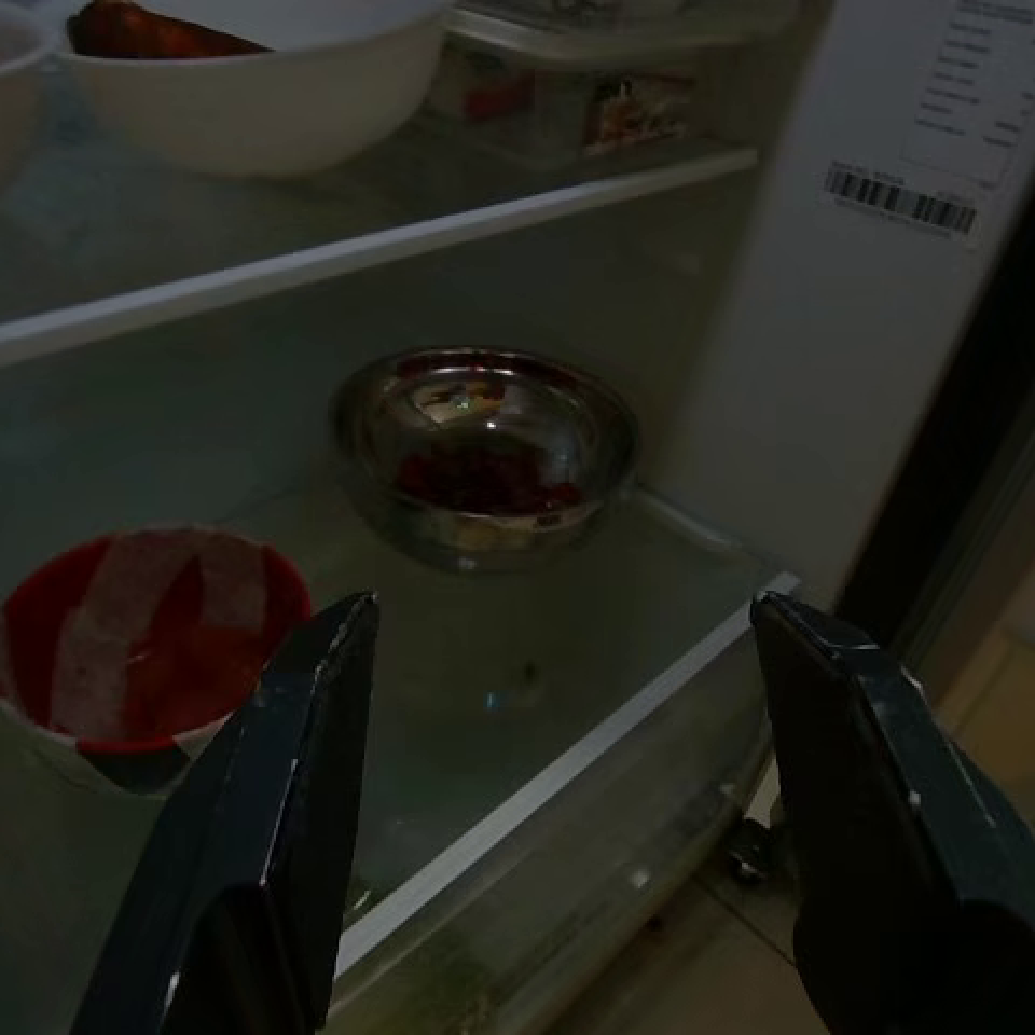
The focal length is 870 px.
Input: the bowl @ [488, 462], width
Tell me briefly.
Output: The real-world width of the bowl @ [488, 462] is close to 17.6 centimetres.
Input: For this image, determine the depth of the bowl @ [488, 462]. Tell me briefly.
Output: The bowl @ [488, 462] is at a depth of 53.4 centimetres.
